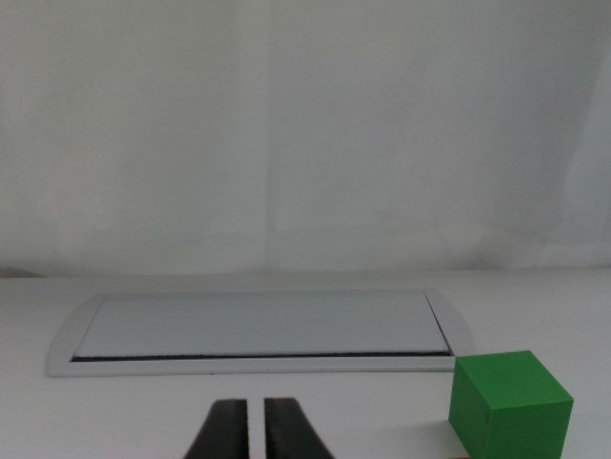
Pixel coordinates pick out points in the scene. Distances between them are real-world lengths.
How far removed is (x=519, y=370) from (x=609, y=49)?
29.5cm

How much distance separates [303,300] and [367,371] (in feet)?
0.350

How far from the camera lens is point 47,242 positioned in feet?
1.785

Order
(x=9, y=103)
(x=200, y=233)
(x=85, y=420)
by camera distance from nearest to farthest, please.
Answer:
(x=85, y=420) < (x=9, y=103) < (x=200, y=233)

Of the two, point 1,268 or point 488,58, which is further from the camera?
point 1,268

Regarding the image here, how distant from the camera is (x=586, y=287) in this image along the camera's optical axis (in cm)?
52.5

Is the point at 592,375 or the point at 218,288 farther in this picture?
the point at 218,288

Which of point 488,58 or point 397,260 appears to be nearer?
point 488,58

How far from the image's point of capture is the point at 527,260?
0.571 meters

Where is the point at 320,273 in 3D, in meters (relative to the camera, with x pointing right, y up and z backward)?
(0.014, -0.042, -0.552)

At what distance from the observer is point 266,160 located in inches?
19.93

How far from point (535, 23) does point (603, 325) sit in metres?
0.246

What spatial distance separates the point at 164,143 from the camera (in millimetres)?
496

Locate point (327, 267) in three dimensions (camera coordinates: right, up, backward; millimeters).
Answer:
(21, -36, -559)

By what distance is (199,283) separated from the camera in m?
0.523

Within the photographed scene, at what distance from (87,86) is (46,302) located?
18.9 centimetres

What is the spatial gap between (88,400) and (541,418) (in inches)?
10.86

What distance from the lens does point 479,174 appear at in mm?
527

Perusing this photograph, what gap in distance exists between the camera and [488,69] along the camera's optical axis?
483 millimetres

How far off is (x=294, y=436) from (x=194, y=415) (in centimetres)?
29.6

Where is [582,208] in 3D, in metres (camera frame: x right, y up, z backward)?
(0.255, 0.019, -0.550)

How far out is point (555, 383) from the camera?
32.4cm

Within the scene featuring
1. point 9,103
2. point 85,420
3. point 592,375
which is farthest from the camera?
point 9,103
